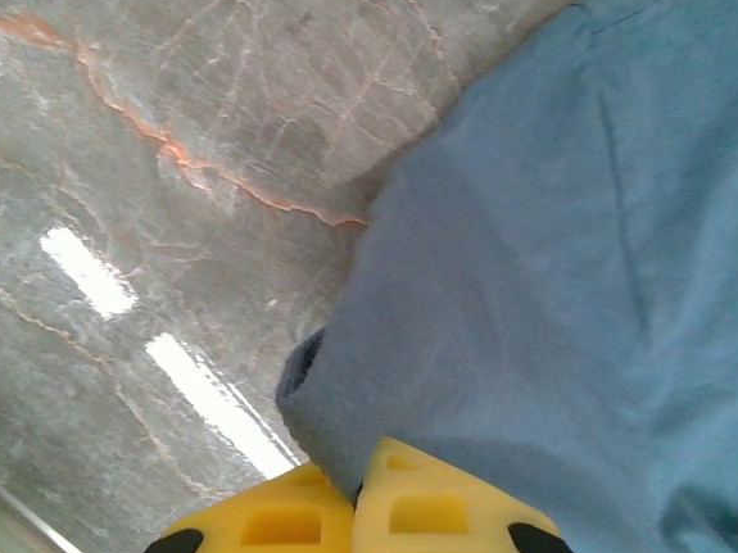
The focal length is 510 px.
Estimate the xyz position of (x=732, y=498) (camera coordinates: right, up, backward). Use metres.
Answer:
(0.157, -0.096, -0.221)

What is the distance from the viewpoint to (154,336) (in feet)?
0.55

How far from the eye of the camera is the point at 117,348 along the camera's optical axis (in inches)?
6.52

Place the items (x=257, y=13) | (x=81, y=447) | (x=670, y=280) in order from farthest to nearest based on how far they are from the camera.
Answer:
1. (x=670, y=280)
2. (x=81, y=447)
3. (x=257, y=13)

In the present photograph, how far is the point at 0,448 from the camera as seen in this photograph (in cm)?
16.6

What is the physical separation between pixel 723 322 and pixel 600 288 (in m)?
0.05

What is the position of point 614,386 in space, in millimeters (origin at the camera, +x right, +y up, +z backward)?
(97, -44, -201)

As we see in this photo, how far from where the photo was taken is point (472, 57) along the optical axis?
6.47 inches

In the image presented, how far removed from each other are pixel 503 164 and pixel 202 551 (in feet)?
0.50

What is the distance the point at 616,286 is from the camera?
7.64 inches

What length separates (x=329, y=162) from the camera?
16.4 cm

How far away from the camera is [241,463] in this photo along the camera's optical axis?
183 mm

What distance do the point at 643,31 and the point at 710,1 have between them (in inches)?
0.93

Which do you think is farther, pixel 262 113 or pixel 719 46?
pixel 719 46

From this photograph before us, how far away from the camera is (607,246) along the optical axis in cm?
19.0

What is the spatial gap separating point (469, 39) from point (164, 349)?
143 mm

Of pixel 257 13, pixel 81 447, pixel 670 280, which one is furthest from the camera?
pixel 670 280

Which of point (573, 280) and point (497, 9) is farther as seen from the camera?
point (573, 280)

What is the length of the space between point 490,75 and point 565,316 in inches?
3.61

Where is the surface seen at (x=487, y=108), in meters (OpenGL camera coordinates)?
(0.038, 0.055, -0.166)

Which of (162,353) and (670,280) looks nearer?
(162,353)

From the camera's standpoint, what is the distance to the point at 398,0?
157mm

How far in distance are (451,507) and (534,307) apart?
5.10 inches
